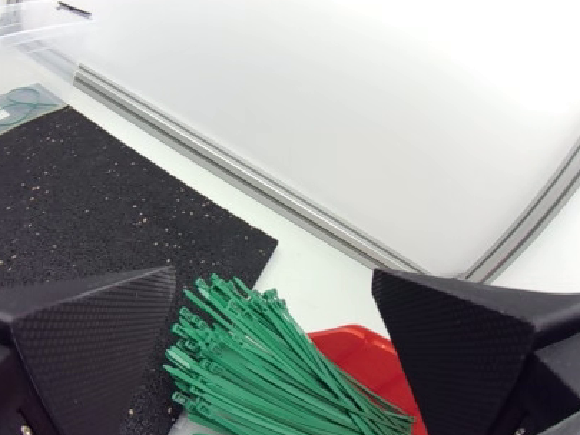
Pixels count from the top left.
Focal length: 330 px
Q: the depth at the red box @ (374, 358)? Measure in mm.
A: 310 millimetres
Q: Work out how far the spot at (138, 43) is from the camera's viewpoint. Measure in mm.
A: 533 millimetres
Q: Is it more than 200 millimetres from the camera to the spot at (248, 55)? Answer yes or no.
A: yes
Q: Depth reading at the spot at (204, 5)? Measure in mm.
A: 464 millimetres
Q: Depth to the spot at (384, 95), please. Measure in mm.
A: 472 millimetres
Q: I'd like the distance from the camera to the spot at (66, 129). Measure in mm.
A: 449 millimetres
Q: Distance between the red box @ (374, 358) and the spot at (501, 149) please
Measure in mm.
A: 395 millimetres
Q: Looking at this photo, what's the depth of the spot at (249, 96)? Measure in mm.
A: 536 millimetres
